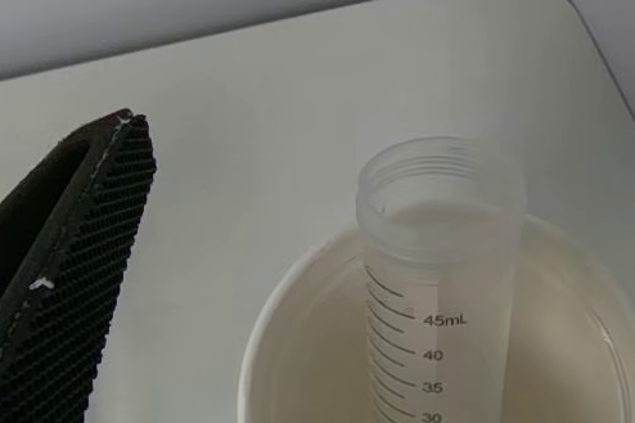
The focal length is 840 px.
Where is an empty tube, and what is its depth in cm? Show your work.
Position in the image: (436, 333)
Opposite edges: (368, 347), (507, 347)
Size in pixels = 507 − 368 = 139 px
Physical size ≈ 2.7 cm
Distance from the camera = focal length × physical size / size in pixels = 840 × 2.7 / 139 = 16.3 cm
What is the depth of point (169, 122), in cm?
28.8
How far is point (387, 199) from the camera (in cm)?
17.3
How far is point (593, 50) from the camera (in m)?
0.304
